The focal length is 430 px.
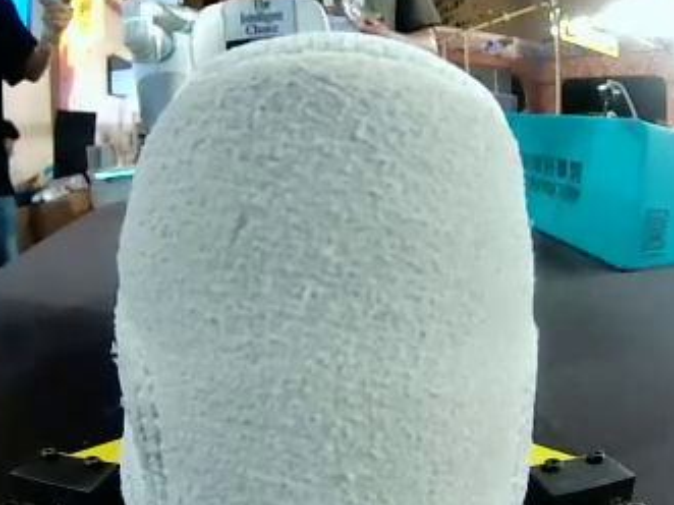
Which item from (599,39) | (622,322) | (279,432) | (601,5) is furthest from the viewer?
(599,39)

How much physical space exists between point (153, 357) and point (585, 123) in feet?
1.484

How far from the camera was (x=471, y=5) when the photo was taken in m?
5.355

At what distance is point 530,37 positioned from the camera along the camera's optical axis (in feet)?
17.155

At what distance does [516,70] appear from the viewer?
5483mm

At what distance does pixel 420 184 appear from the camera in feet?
0.161

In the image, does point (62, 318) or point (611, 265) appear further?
point (611, 265)

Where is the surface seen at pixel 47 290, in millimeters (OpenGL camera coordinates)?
(-260, -30, -322)

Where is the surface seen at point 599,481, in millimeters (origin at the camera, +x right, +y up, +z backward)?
(51, -43, -63)

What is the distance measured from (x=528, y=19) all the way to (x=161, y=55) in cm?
567.2

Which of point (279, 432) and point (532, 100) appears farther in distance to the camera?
point (532, 100)

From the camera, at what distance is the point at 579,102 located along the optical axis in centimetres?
519.4

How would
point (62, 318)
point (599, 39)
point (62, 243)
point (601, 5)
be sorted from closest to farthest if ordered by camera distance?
point (62, 318) < point (62, 243) < point (601, 5) < point (599, 39)

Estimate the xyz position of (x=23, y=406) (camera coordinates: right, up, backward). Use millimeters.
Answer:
(-161, -77, -166)

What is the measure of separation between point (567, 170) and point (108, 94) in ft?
16.551

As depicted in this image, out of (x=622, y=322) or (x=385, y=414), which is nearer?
(x=385, y=414)

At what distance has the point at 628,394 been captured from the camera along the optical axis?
0.172m

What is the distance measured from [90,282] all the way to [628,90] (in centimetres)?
636.0

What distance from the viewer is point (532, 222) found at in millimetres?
488

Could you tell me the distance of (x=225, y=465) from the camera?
44 millimetres

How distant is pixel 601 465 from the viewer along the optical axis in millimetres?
69

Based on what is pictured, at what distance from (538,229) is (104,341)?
1.527ft

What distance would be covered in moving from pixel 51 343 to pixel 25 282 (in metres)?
0.166
